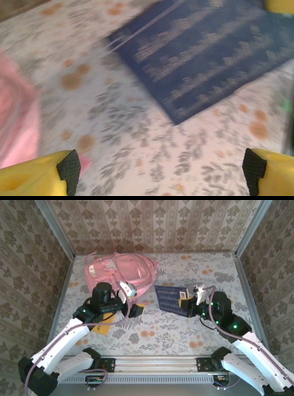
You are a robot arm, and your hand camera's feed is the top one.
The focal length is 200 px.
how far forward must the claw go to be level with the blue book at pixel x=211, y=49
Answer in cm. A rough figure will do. about 12 centimeters
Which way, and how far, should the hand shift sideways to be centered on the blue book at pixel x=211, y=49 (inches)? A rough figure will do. right: 2 inches
